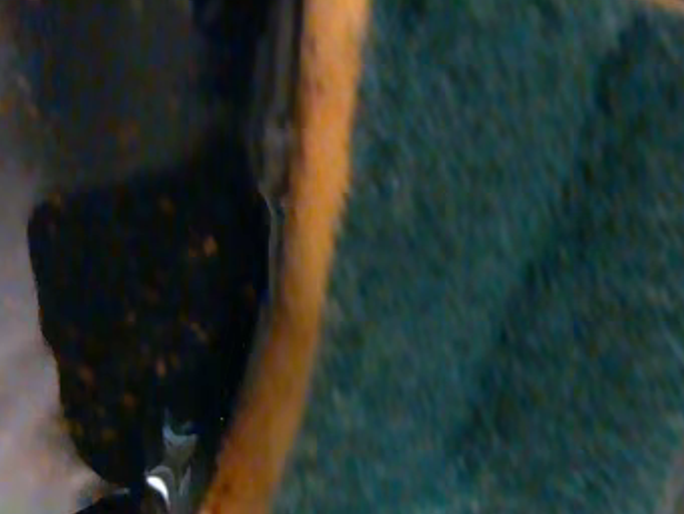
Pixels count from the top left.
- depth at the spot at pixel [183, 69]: 80mm.
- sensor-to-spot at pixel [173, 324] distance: 91mm.
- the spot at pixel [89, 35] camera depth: 79mm.
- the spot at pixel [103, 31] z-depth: 79mm.
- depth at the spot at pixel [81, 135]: 83mm.
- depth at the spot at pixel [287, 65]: 80mm.
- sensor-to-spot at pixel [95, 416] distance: 96mm.
